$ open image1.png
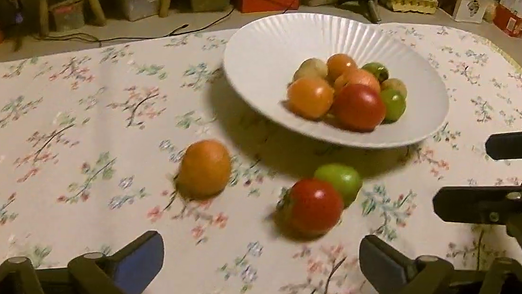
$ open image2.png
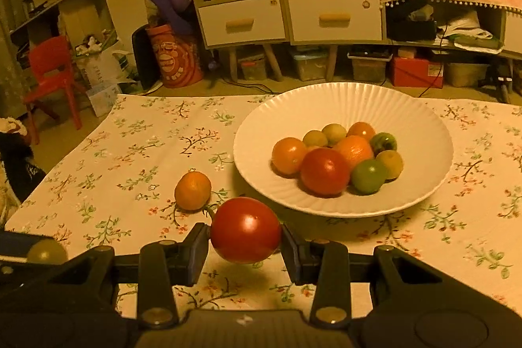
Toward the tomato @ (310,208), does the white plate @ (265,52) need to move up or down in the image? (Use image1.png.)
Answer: down
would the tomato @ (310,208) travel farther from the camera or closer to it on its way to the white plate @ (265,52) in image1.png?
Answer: farther
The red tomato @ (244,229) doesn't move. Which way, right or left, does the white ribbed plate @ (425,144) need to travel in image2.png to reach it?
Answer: left
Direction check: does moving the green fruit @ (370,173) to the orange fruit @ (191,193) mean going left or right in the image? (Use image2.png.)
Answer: left
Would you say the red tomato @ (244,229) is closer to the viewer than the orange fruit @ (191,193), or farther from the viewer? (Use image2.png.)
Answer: closer
